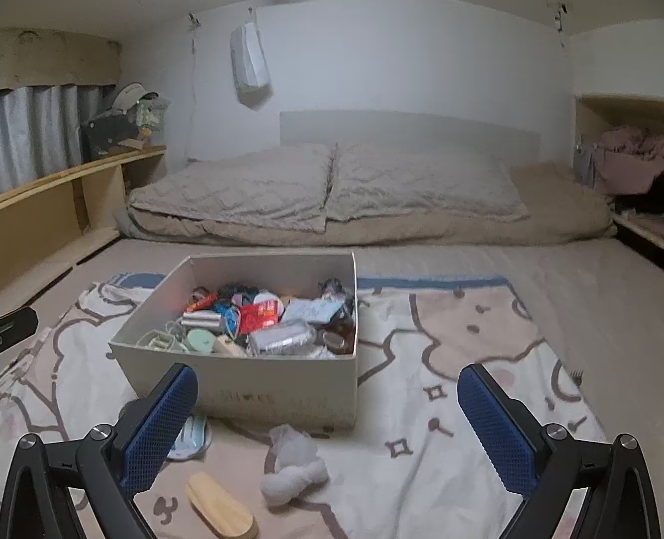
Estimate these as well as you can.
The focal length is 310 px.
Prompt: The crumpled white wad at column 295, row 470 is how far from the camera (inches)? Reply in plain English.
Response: Approximately 9.6 inches.

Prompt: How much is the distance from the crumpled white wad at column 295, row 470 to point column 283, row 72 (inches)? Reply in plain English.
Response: roughly 51.1 inches

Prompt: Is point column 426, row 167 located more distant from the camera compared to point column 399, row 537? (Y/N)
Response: Y

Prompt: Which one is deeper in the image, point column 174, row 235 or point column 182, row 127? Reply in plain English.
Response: Point column 182, row 127 is more distant.

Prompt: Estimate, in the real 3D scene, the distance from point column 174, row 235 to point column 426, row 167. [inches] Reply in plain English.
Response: About 34.0 inches apart.

